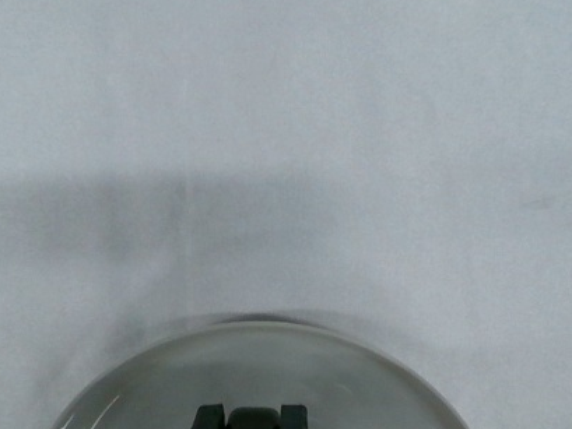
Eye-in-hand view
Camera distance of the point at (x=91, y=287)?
8.0 in.
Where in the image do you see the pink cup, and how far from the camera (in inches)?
Not visible.
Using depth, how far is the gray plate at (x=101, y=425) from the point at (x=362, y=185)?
5.0 in.
